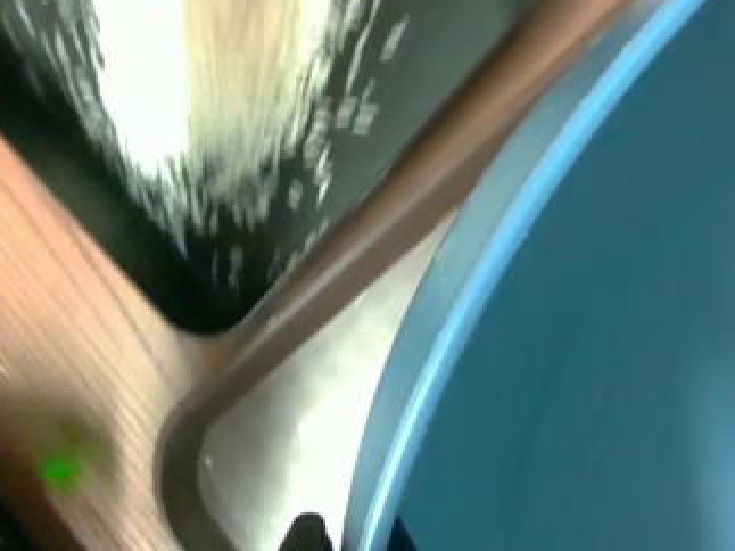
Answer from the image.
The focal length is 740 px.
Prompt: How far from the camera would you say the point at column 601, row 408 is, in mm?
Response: 120 millimeters

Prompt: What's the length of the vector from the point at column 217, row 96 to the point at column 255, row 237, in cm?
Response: 6.3 centimeters

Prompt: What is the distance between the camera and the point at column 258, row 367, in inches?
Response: 12.6 inches

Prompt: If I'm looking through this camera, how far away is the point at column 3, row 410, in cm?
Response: 36.3 centimeters

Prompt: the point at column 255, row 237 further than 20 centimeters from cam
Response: yes

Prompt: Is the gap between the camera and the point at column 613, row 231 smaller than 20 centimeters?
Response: yes

